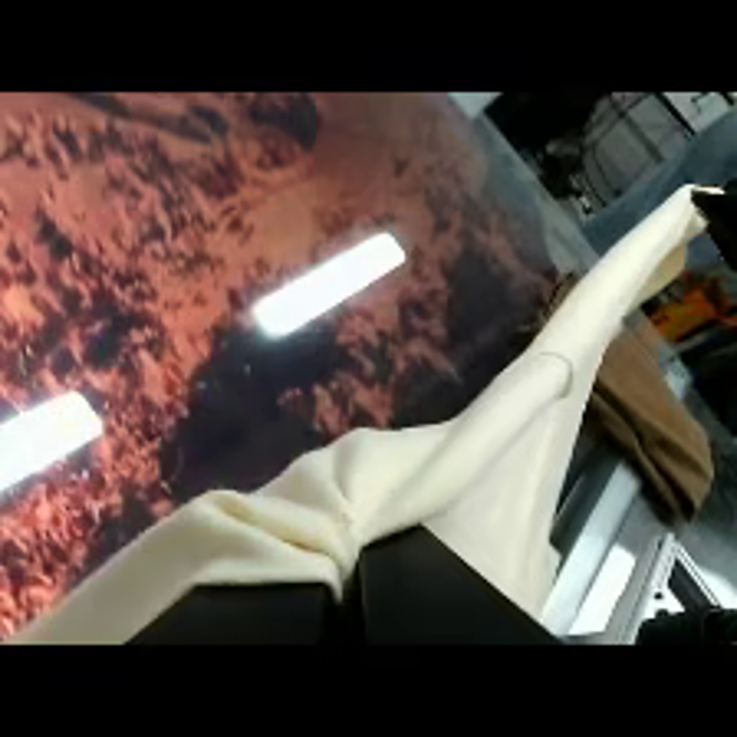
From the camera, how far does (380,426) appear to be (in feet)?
2.383

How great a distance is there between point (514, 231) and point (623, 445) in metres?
0.315

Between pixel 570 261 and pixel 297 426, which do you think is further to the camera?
pixel 570 261

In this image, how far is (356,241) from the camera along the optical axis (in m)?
0.827

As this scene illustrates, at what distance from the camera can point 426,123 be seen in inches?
40.96

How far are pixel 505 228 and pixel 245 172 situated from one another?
16.44 inches

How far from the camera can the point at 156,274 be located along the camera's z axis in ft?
2.098

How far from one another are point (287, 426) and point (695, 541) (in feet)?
1.941

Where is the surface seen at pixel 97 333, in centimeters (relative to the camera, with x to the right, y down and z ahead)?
(-18.1, -3.4, 58.0)

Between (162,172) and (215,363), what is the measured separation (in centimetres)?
18.6

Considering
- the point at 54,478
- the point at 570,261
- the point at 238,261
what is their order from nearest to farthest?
the point at 54,478
the point at 238,261
the point at 570,261

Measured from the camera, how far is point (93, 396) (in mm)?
556

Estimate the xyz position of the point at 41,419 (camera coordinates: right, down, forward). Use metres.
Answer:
(-0.201, 0.026, 0.524)

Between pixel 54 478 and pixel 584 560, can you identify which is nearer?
pixel 54 478

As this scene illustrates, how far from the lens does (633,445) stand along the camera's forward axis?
0.955 metres

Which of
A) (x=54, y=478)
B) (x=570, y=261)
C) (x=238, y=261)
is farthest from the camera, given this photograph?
(x=570, y=261)

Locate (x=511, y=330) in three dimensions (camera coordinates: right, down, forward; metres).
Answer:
(0.199, -0.059, 0.936)

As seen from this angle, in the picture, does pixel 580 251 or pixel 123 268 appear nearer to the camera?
pixel 123 268

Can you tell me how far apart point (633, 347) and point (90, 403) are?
2.442ft

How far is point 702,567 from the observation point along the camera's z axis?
0.950 metres

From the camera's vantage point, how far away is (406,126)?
100.5 centimetres

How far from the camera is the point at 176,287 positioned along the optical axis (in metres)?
0.646

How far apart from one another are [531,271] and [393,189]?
0.232 m
